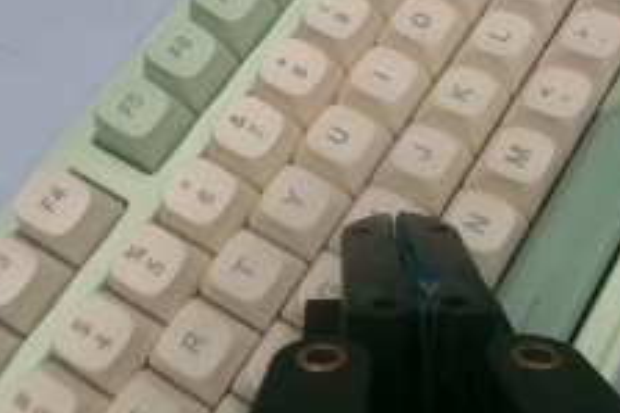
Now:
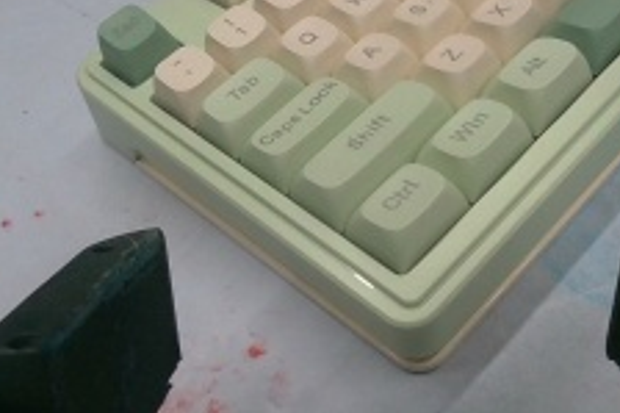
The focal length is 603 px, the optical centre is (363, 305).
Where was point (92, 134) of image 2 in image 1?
out of view
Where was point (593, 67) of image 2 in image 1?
out of view
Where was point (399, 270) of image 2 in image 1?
out of view
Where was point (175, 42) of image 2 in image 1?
out of view
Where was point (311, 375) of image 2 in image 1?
out of view
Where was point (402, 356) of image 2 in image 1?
out of view
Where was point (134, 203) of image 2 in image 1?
out of view
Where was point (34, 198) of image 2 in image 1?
out of view
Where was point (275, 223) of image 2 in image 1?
out of view
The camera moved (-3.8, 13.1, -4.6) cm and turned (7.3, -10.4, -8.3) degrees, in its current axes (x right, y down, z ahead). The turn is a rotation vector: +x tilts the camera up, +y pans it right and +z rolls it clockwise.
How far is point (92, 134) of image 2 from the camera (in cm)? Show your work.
In image 1: out of view, so can't triangulate
Depth by eye ≈ 21.2 cm
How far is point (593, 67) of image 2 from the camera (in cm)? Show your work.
In image 1: out of view, so can't triangulate
Depth by eye ≈ 14.4 cm
